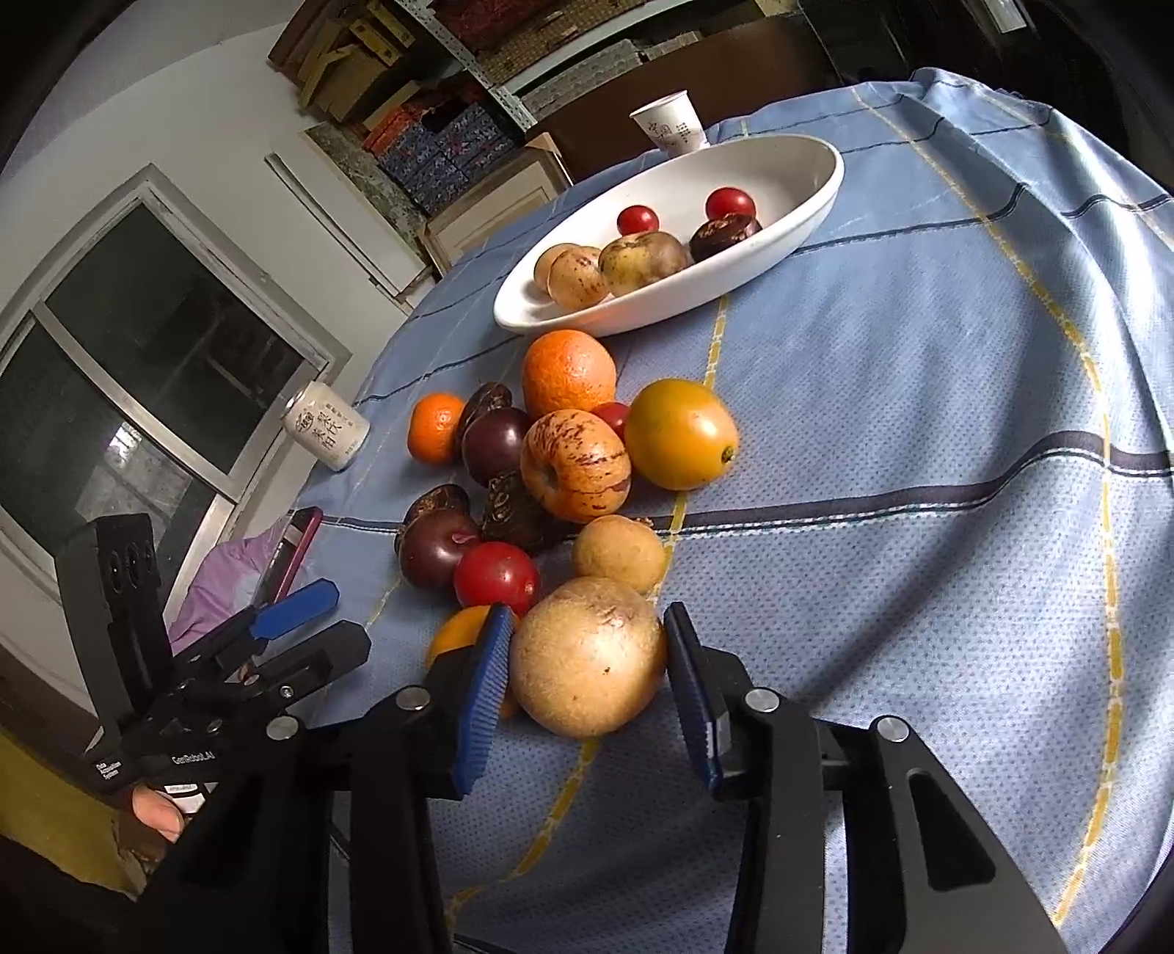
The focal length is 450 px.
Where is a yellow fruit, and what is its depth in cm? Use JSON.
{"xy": [462, 627], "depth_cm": 13.1}
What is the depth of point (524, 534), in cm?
17.2
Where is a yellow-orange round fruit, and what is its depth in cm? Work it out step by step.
Location: (577, 468)
Edge pixels: (554, 411), (594, 518)
Size in pixels = √((594 − 554)² + (518 − 411)²) = 114 px
True size ≈ 3.9 cm
Depth = focal length × true size ÷ size in pixels = 450 × 3.9 ÷ 114 = 15.4 cm
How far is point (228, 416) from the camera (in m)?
1.077
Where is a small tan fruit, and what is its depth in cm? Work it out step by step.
Location: (617, 548)
Edge pixels: (576, 539), (666, 564)
Size in pixels = √((666 − 576)² + (564 − 539)²) = 93 px
True size ≈ 2.9 cm
Depth = focal length × true size ÷ size in pixels = 450 × 2.9 ÷ 93 = 14.0 cm
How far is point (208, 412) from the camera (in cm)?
101.8
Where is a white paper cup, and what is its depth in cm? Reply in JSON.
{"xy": [670, 120], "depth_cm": 35.7}
